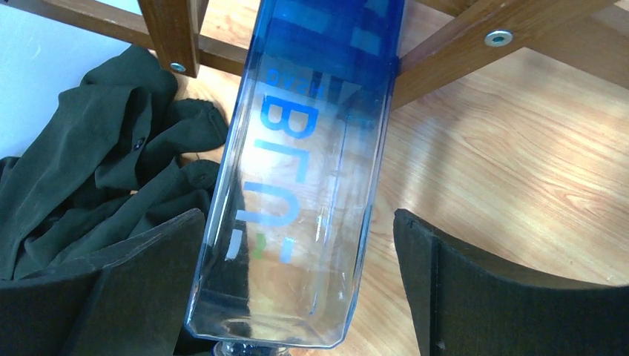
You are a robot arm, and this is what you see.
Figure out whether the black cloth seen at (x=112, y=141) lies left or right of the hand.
Left.

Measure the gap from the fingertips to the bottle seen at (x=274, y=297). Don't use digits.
Four centimetres.

